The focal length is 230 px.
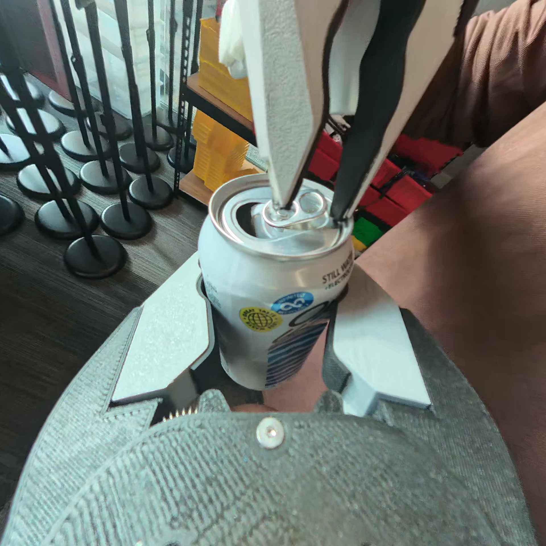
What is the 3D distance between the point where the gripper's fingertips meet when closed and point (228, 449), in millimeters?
117

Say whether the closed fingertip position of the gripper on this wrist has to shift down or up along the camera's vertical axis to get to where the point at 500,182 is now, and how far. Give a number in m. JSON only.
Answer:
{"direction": "up", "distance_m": 0.057}

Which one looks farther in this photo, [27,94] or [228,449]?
[27,94]

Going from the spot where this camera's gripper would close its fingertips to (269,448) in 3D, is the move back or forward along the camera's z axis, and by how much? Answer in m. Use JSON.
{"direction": "back", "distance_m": 0.104}

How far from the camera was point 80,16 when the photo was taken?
123.4cm

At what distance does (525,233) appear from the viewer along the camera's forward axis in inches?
6.04

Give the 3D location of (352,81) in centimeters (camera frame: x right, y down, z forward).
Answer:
(3.1, -7.5, 9.0)

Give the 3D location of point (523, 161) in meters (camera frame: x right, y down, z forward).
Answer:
(0.189, -0.084, 0.172)

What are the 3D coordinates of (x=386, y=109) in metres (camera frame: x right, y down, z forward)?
(0.036, -0.052, 0.073)

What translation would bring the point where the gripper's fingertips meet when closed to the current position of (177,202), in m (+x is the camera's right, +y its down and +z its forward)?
(-0.615, -0.437, 1.320)

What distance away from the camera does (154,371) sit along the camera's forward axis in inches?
2.59

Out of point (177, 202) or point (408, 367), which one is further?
point (177, 202)

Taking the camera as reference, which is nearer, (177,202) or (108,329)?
(108,329)

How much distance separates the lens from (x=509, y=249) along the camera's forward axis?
15.8cm

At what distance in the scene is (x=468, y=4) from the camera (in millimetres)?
71

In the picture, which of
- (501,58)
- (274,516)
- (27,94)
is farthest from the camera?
(27,94)

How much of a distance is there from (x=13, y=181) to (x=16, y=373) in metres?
0.951

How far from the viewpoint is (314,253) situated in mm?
74

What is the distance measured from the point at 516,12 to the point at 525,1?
1.2 cm

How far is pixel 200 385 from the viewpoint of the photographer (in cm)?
7.1

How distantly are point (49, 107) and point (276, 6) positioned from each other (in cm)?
217.6

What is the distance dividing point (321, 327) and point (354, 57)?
110 mm

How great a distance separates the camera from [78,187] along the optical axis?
125.5 cm

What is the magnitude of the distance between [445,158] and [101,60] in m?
1.333

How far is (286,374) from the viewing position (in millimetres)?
132

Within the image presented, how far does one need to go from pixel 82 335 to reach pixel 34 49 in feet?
3.100

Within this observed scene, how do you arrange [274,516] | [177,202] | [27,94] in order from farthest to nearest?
[177,202]
[27,94]
[274,516]
